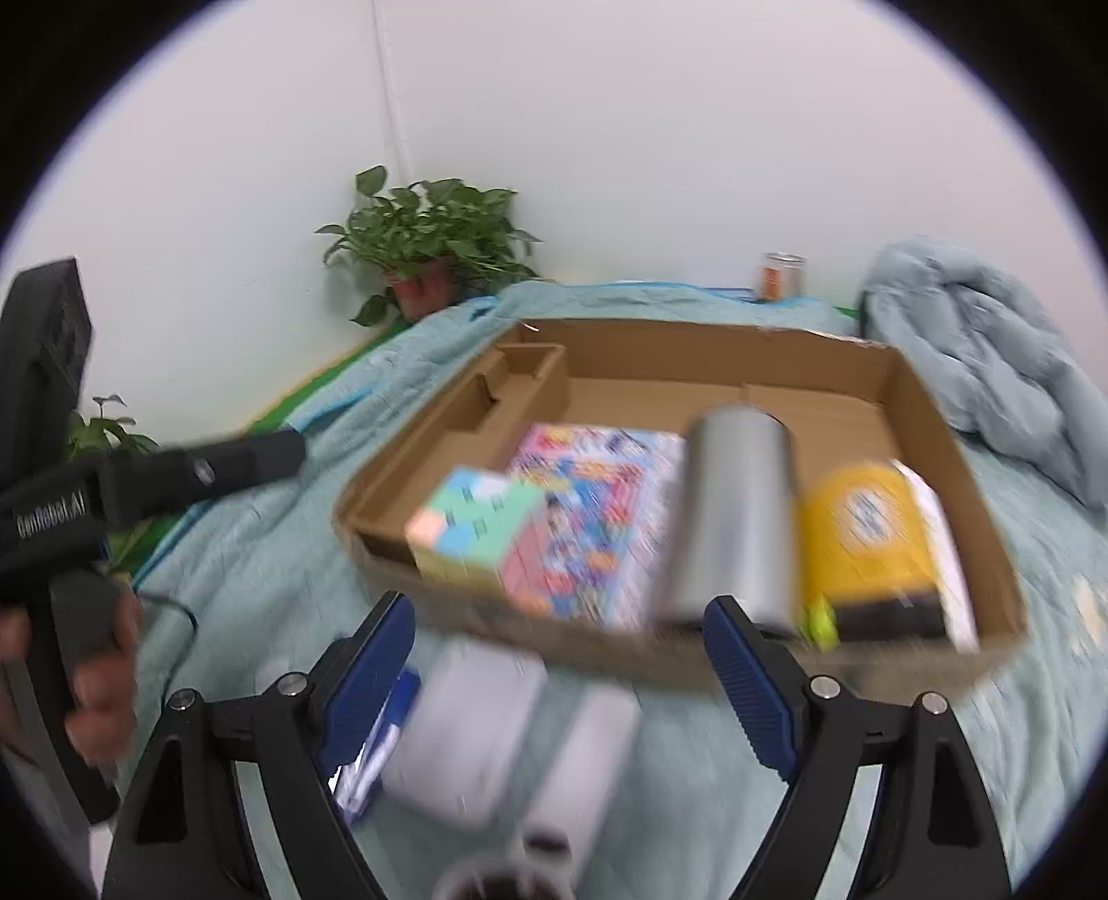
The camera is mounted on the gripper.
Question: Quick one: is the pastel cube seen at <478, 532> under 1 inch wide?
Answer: nope

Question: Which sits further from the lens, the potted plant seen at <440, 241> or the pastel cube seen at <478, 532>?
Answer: The potted plant, by depth.

